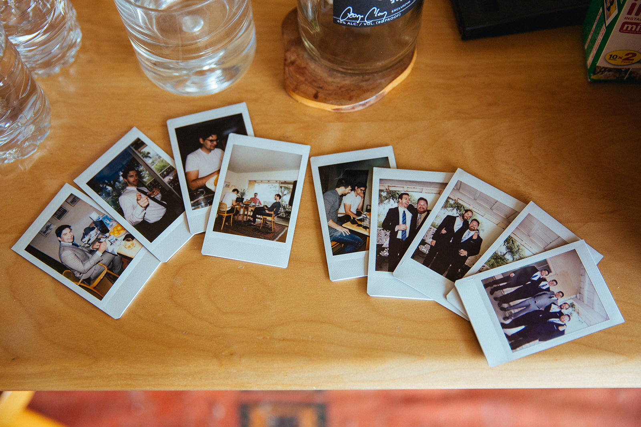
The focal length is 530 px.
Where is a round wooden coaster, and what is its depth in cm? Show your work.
Location: (331, 80)
Edges: (284, 62), (386, 93)
Apparent size = sqrt((386 - 284)^2 + (93 - 62)^2) = 107 px
Real size: about 7.6 cm
Distance = focal length * real size / apparent size = 530 * 7.6 / 107 = 37.6 cm
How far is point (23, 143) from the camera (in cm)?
37.1
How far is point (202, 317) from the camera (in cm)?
33.7
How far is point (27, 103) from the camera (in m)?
0.362
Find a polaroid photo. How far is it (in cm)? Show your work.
Location: (538, 303)
Edges: (470, 319), (607, 286)
Apparent size = sqrt((607 - 470)^2 + (319 - 286)^2) = 141 px
Real size: about 8.6 cm
Distance = focal length * real size / apparent size = 530 * 8.6 / 141 = 32.3 cm
